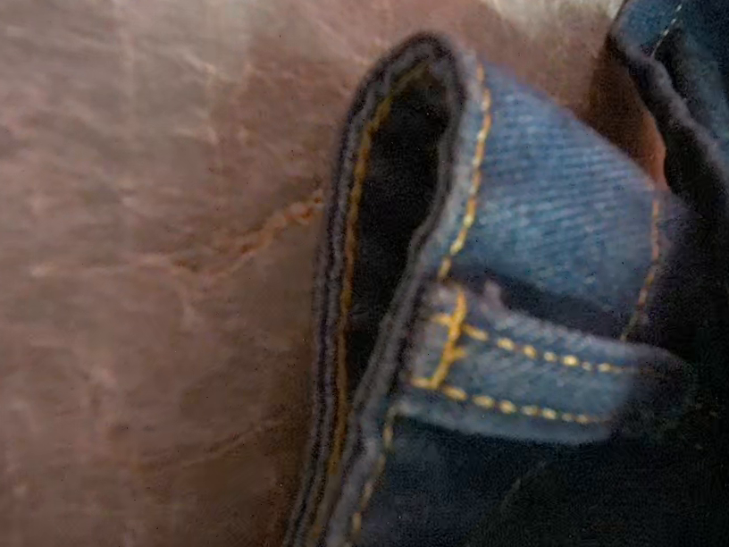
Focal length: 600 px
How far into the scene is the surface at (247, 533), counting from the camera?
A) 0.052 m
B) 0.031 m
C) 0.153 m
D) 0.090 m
D) 0.090 m
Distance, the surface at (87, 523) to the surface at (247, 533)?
0.023 m
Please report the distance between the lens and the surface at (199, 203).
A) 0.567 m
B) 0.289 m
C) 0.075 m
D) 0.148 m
C) 0.075 m
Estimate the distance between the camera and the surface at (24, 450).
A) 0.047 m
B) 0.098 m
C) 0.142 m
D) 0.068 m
D) 0.068 m
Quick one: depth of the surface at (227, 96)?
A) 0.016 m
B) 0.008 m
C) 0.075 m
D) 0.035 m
C) 0.075 m
